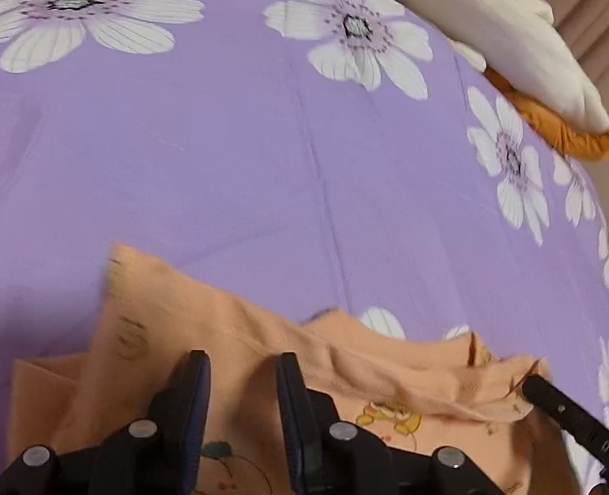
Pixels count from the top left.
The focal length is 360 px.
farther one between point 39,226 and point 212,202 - Point 212,202
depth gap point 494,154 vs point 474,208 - 3.9 inches
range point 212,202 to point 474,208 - 10.5 inches
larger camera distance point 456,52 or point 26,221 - Point 456,52
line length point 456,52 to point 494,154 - 6.9 inches
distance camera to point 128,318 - 4.5 inches
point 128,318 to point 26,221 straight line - 2.5 inches
